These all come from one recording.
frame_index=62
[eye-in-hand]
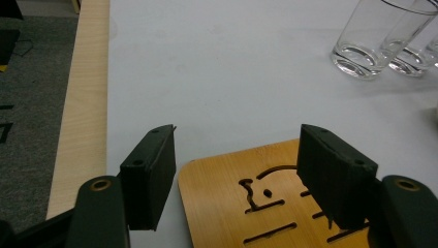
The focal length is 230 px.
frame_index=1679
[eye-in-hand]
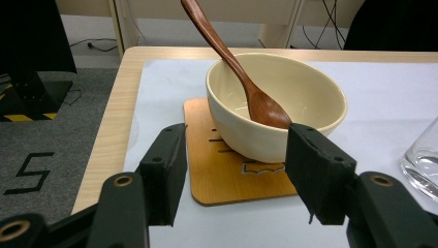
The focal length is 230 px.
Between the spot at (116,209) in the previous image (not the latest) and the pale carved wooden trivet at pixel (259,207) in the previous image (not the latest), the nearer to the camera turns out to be the spot at (116,209) in the previous image (not the latest).
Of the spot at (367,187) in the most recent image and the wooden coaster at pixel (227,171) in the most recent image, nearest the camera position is the spot at (367,187) in the most recent image.
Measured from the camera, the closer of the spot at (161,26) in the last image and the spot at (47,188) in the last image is the spot at (47,188) in the last image.
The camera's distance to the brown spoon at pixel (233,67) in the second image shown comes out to 21.6 cm.
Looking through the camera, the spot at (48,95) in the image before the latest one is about 100.3 cm away.
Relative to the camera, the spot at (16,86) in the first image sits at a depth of 100.7 cm.
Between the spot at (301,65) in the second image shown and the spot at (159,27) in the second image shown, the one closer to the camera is the spot at (301,65) in the second image shown.
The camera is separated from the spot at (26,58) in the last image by 111.3 cm.
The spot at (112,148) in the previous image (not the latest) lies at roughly 16.6 cm from the camera.
